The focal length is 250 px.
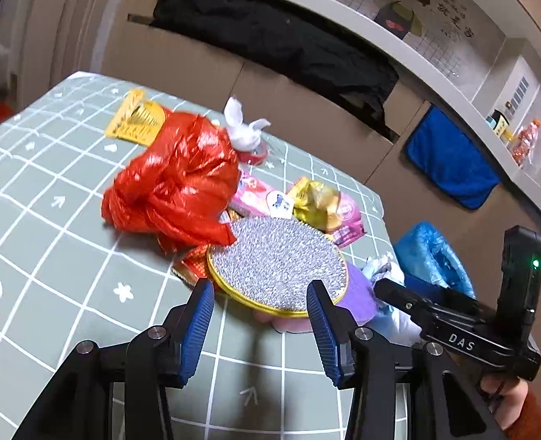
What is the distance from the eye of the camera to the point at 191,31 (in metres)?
0.501

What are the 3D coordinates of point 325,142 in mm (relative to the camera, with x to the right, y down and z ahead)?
(145, -202, 625)

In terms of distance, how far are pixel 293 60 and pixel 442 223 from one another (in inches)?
25.56

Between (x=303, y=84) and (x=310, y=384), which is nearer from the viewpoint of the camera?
(x=310, y=384)

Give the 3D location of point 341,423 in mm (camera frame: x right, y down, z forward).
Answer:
(55, 151, 135)

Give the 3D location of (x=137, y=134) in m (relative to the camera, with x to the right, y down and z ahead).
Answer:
(-0.160, -0.104, 0.260)

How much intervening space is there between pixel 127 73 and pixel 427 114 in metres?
0.882

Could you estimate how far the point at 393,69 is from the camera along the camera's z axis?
18.61 inches

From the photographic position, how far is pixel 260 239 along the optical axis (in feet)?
0.614

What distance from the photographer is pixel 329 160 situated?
0.649 metres

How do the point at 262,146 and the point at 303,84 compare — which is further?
the point at 303,84

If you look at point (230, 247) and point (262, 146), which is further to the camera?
point (262, 146)

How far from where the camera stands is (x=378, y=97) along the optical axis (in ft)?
1.692

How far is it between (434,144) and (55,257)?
29.37 inches

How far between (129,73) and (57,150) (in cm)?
60.4

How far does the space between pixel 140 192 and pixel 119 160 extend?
0.445 feet

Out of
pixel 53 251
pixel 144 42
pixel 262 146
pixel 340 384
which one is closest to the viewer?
pixel 340 384

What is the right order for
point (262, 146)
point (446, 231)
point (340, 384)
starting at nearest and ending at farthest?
point (340, 384) → point (262, 146) → point (446, 231)

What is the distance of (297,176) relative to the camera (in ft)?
1.197

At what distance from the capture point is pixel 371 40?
16.86 inches

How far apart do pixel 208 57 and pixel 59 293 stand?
0.646m

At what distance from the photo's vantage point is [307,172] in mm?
385

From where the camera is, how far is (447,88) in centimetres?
43.5
